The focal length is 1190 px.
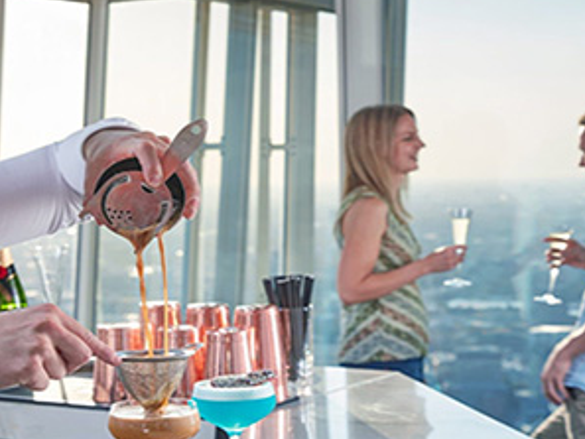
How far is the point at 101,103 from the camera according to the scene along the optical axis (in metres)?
5.61

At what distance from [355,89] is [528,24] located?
0.75 metres

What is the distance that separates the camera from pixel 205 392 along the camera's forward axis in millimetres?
1969

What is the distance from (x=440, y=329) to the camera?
189 inches

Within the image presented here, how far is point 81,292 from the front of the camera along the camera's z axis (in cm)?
565

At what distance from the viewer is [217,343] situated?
2579 mm

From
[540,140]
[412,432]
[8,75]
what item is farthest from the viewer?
[8,75]

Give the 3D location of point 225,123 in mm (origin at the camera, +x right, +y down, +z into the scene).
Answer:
(-297, -429, 5297)

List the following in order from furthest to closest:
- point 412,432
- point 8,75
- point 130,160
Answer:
point 8,75, point 412,432, point 130,160

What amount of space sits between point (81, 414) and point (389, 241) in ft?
4.59

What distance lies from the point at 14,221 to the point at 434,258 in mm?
1918

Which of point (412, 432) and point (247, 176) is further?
point (247, 176)

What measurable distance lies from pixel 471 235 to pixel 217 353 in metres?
2.31

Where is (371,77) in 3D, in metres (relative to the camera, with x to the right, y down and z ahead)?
(0.32, -0.58, 4.90)

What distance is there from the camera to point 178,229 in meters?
5.41

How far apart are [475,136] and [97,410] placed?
7.71ft

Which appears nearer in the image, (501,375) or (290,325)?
(290,325)

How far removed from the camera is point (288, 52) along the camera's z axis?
16.9 feet

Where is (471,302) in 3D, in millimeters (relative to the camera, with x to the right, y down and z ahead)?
(713, 329, 4724)

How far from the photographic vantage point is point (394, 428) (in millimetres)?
2529

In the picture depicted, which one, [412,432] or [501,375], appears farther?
[501,375]

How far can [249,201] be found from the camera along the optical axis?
5238 millimetres

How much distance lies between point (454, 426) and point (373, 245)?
1354 mm
